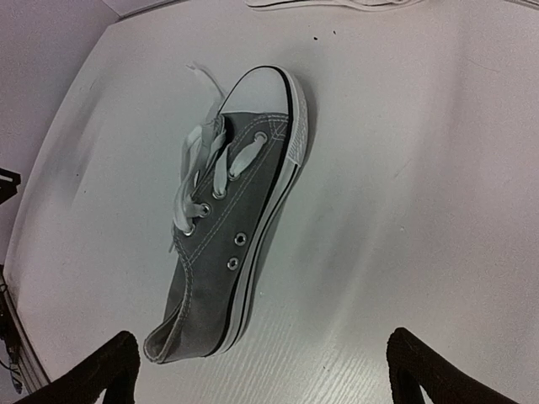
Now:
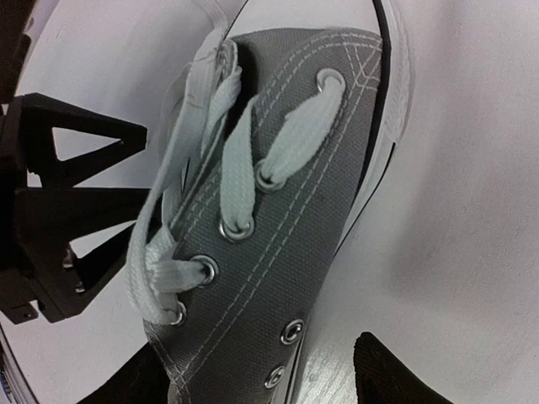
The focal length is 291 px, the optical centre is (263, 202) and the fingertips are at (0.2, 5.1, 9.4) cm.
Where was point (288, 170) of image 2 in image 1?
[239, 171]
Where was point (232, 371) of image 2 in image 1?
[212, 257]
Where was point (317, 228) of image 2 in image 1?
[252, 195]
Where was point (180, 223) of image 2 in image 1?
[196, 193]
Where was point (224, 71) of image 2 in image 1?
[218, 130]
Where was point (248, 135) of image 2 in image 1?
[225, 157]
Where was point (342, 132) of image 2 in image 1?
[264, 157]
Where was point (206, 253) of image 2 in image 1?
[206, 202]
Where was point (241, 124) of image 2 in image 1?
[223, 154]
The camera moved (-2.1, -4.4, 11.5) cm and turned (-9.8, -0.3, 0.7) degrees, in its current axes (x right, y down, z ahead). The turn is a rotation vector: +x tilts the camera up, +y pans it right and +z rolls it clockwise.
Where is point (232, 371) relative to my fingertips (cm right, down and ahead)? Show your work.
Same point in image 1: (212, 257)
Lens distortion: too large to triangulate
Depth by eye ≈ 7.9 cm
Right of the camera ≈ -1.0 cm
Down from the camera ≈ 5.2 cm
Offset = (right, down, depth) − fingertips = (-1.0, 5.2, 7.9) − (0.2, 5.1, 9.4) = (-1.2, 0.1, -1.5) cm
If I closed now, would that point be between the fingertips? yes
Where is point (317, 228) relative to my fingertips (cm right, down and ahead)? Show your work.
Same point in image 1: (252, 195)
Lens distortion: small
Corrected for the turn = (252, 195) rotated by (9.8, 0.3, -0.7) degrees = (253, 145)
Shift in y = 145 − 228 = -83 px
Pixels from centre = 145 − 202 = -57 px
Depth = (focal length × move down − pixels from centre × move ahead) / shift = (291 × (-4.4) − (-57) × 11.5) / (-83) = (-1280.4 − (-655.5)) / (-83) = -624.9 / (-83) = 7.5 cm
Right of the camera = (x − centre x) × depth / focal length = (317 − 263) × 7.5 / 291 = 1.4 cm
Down from the camera = (y − centre y) × depth / focal length = (228 − 202) × 7.5 / 291 = 0.7 cm
Offset = (right, down, depth) − fingertips = (1.4, 0.7, 7.5) − (0.2, 5.1, 9.4) = (1.2, -4.4, -1.9) cm
If I closed now, would that point be between the fingertips? no
